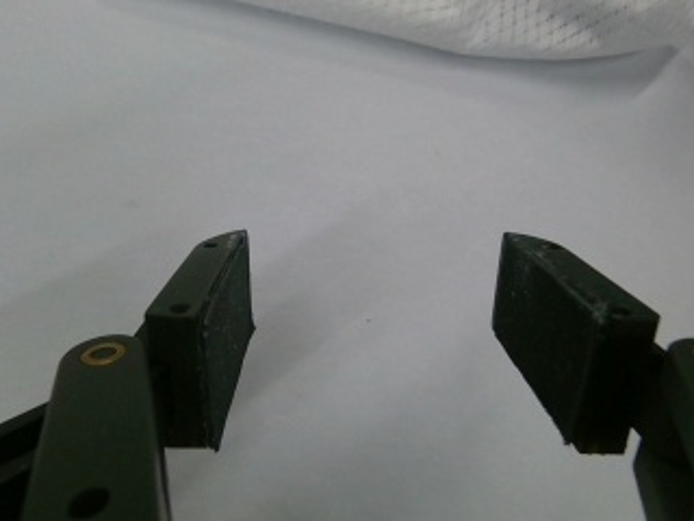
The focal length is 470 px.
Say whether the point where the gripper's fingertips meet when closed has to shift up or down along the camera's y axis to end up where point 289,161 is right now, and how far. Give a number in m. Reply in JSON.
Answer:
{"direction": "up", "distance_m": 0.041}

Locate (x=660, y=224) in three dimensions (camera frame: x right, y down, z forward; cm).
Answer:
(13.4, -1.5, 20.5)

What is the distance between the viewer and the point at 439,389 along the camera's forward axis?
5.64 inches

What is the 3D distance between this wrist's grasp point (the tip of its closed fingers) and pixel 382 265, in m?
0.043

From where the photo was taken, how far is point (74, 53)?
15.6 cm

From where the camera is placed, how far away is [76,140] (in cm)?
14.4

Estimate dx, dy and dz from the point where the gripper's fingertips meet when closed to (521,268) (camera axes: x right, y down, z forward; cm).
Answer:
(2.9, -0.5, -1.9)

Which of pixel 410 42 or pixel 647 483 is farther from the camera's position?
pixel 410 42

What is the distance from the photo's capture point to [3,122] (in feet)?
0.456

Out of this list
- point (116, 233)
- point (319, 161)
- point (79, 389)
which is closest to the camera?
point (79, 389)

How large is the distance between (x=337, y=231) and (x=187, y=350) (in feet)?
0.299

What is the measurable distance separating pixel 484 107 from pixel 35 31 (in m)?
0.173

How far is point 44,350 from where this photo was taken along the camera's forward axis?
0.117m

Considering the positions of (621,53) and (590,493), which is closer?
(590,493)

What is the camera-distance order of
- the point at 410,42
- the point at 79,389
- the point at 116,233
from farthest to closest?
the point at 410,42
the point at 116,233
the point at 79,389

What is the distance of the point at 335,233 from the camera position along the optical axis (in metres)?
0.155

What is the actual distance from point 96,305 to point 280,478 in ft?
0.224

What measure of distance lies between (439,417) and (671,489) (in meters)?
0.079

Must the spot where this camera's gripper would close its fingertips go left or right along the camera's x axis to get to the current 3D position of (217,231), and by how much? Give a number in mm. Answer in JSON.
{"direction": "left", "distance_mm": 46}

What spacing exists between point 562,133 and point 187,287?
0.190 metres

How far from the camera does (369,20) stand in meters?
0.198

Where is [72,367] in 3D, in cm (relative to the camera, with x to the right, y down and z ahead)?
(-3.9, 1.5, 6.4)

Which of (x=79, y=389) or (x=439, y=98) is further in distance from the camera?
(x=439, y=98)

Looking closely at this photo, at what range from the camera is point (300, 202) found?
0.157 m

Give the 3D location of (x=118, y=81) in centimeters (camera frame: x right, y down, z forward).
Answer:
(-7.9, -6.1, 15.7)

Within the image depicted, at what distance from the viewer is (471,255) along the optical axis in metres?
0.168

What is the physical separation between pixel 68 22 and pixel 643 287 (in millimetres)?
235
